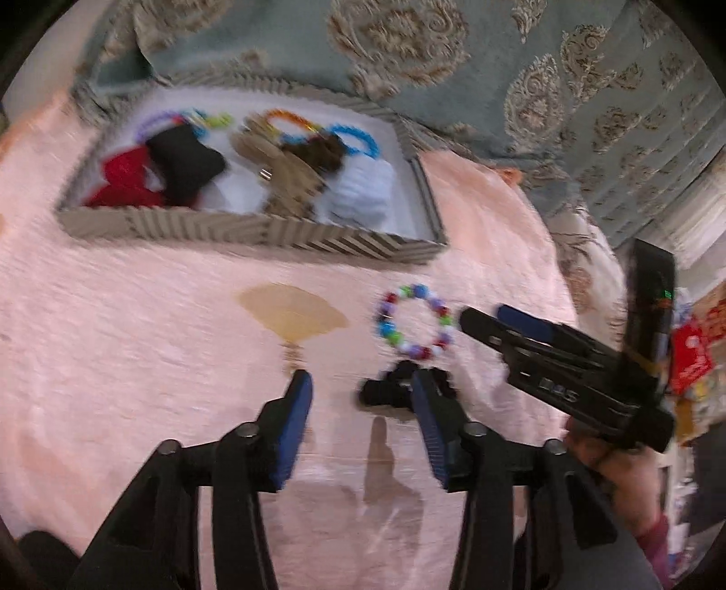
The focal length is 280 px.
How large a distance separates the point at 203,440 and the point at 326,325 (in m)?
0.111

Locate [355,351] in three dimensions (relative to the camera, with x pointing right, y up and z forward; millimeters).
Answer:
(-5, -32, 189)

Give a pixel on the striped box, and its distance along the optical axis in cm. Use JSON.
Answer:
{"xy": [254, 229], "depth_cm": 17.4}

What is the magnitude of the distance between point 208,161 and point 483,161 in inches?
15.87

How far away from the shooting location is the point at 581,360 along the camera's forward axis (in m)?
0.127

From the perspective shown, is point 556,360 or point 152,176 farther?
point 152,176

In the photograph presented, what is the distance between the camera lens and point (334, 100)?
0.280 m

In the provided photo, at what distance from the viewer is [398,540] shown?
0.425 ft

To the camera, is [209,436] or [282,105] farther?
[282,105]

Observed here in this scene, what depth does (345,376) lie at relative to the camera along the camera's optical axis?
0.177 meters

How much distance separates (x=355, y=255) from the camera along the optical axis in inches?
8.93

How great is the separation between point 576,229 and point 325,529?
598 mm

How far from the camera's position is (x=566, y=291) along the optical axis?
37.6 centimetres

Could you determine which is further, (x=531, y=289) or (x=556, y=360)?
(x=531, y=289)

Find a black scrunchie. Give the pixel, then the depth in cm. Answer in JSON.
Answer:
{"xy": [390, 387], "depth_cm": 16.1}

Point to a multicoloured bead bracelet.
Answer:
(414, 321)

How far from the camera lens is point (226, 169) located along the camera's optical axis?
6.77 inches

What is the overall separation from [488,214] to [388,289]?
9.72 inches

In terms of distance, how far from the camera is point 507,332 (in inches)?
6.29

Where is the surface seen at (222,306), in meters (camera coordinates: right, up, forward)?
(-0.091, -0.001, 0.164)
